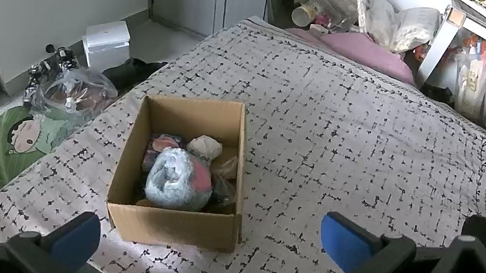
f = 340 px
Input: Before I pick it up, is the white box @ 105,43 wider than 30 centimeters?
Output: no
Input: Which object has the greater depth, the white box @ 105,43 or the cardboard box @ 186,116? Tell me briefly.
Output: The white box, it's more distant.
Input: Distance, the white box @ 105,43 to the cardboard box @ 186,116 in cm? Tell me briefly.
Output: approx 102.7 centimeters
